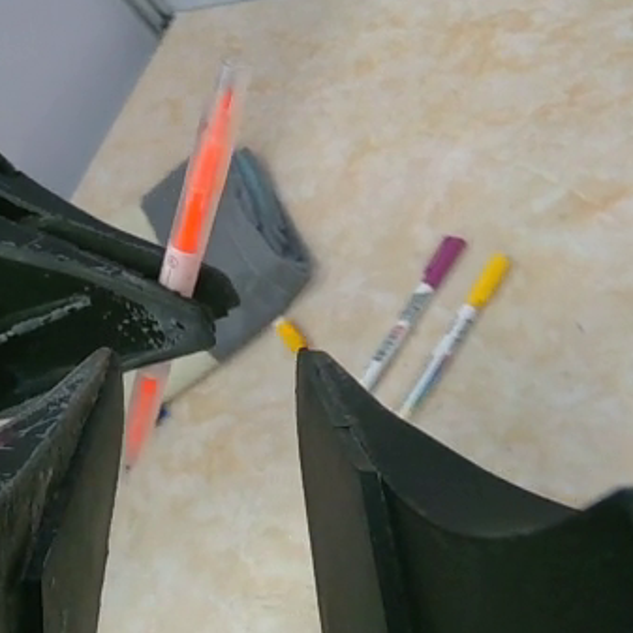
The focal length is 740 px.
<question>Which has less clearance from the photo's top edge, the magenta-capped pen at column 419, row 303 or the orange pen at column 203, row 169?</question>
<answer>the orange pen</answer>
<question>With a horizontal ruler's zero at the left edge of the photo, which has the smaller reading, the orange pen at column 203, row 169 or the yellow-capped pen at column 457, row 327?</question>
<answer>the orange pen</answer>
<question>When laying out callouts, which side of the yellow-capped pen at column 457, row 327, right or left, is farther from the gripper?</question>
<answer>right</answer>
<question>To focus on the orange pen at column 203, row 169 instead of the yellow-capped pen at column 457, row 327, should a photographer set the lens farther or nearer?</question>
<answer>nearer</answer>
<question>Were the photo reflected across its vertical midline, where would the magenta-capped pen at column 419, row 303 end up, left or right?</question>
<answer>left</answer>
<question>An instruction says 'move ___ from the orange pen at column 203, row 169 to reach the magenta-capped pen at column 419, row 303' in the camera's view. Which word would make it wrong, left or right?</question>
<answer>left</answer>
